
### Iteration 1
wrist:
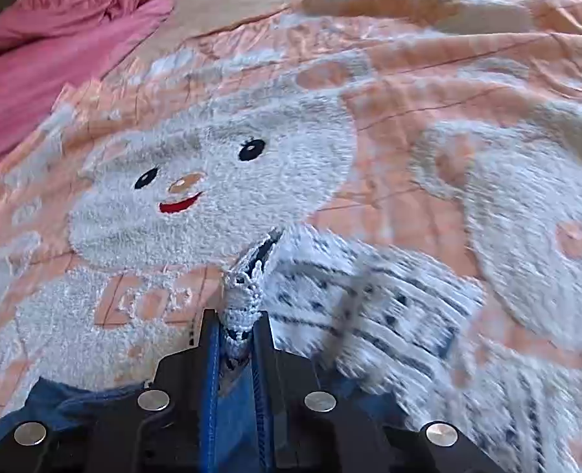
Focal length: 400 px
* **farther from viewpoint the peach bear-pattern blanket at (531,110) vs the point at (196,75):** The point at (196,75).
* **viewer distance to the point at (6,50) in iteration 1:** 635 millimetres.

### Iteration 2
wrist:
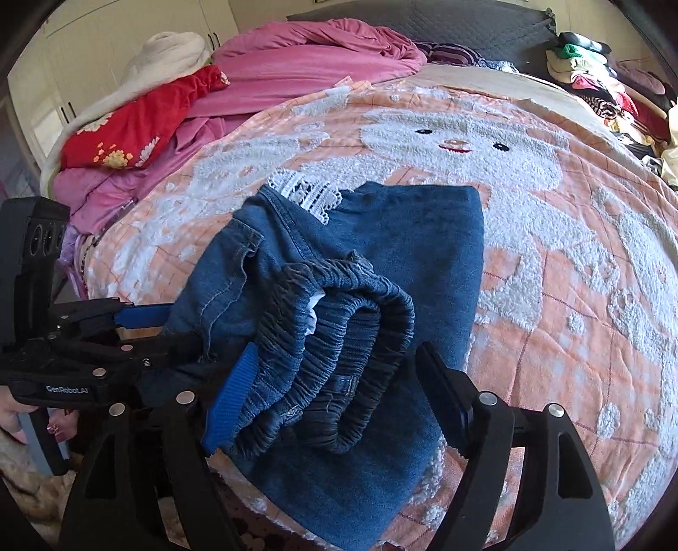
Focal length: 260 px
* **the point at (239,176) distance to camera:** 346 millimetres.
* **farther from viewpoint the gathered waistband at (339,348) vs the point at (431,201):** The point at (431,201).
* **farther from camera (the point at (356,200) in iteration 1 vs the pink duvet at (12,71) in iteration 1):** The pink duvet at (12,71) in iteration 1.
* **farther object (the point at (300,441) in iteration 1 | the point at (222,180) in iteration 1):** The point at (222,180) in iteration 1.
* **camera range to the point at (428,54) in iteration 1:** 336 millimetres.
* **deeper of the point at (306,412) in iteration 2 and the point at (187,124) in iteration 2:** The point at (187,124) in iteration 2.
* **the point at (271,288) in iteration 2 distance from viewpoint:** 134 millimetres.
